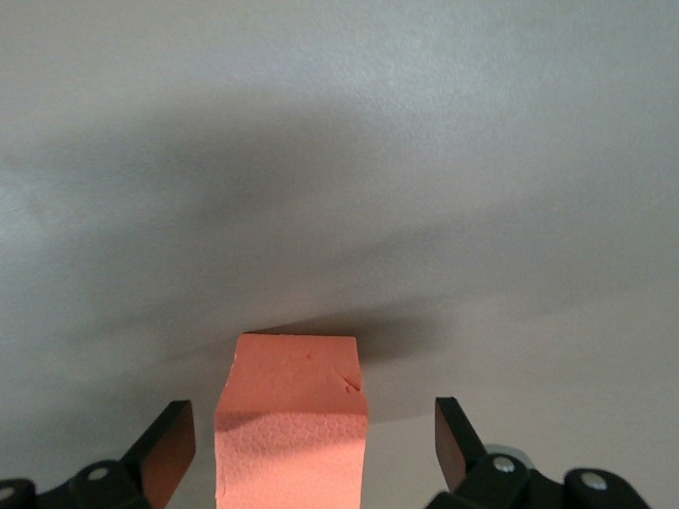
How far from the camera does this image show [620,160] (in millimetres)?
196

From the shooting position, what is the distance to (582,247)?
0.209 meters

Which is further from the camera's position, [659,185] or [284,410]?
[659,185]

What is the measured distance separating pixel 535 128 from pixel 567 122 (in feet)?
0.050

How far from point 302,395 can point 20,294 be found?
6.05 inches

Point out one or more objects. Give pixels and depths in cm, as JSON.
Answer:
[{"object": "orange block", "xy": [292, 423], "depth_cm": 15.9}]

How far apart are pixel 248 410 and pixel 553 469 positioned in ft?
0.670

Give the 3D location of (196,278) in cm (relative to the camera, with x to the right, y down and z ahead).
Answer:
(-7.3, 1.1, 20.5)

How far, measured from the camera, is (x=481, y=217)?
0.202m

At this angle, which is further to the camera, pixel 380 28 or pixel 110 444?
pixel 110 444

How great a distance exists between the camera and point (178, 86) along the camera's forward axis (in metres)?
0.178

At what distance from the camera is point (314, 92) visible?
0.181 metres

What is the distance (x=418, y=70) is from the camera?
0.180 meters

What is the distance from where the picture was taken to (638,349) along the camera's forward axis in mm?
228

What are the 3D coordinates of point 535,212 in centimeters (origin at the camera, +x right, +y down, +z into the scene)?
(9.5, -2.2, 20.2)

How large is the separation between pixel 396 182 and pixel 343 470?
5.02 inches

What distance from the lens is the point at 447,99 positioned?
18.4 centimetres

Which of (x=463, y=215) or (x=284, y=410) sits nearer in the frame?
(x=284, y=410)
